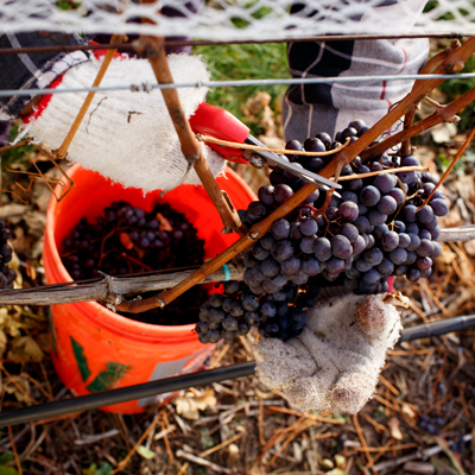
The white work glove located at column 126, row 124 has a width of 131 mm.
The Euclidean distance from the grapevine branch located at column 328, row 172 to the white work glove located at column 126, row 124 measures 221 mm.
